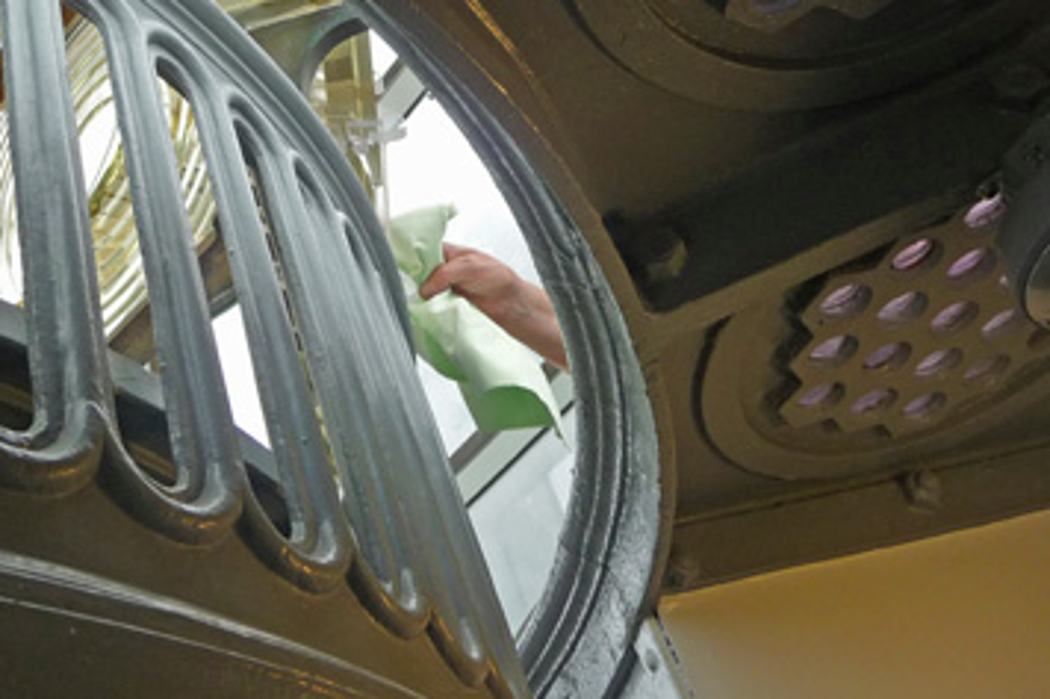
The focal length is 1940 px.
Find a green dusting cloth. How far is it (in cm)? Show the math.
Position in the image: (467, 337)
Endpoints: (393, 219), (526, 426)
Size in pixels = sqrt((526 - 393)^2 + (426 - 219)^2) = 246 px
Real size ≈ 25.0 cm
Distance = focal length * real size / size in pixels = 1940 * 25.0 / 246 = 197.2 cm
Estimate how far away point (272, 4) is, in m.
2.336
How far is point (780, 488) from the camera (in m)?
1.633
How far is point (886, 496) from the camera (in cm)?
165.2
